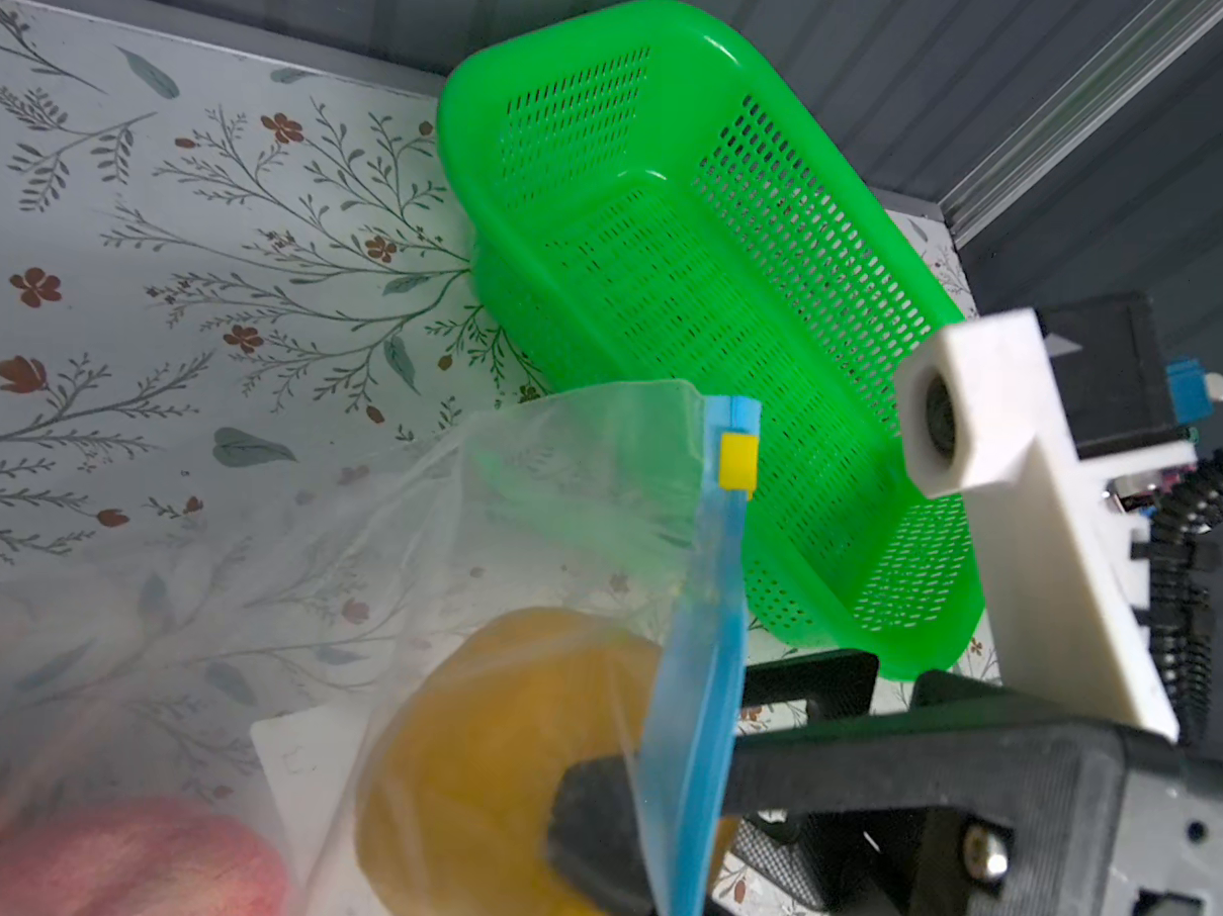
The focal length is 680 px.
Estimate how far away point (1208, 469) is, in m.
0.124
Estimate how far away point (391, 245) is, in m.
0.377
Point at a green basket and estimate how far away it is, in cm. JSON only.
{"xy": [690, 246], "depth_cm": 49.1}
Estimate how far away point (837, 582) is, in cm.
46.3
